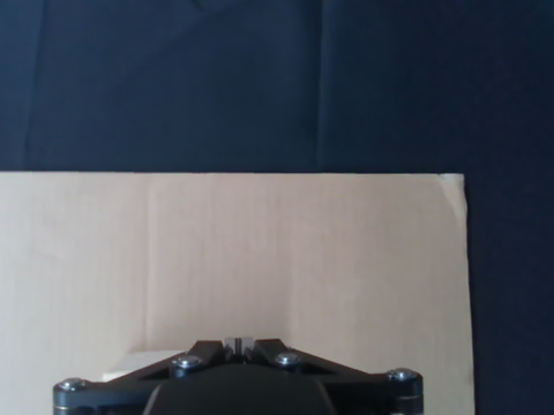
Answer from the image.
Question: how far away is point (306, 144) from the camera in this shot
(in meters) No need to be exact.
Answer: 0.38 meters

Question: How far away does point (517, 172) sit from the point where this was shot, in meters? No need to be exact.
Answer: 0.39 meters

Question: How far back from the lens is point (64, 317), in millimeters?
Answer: 350 millimeters

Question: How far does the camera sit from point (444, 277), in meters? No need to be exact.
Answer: 0.38 meters

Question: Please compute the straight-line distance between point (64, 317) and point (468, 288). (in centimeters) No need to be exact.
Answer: 28 centimeters

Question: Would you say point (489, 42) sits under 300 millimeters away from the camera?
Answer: Nope

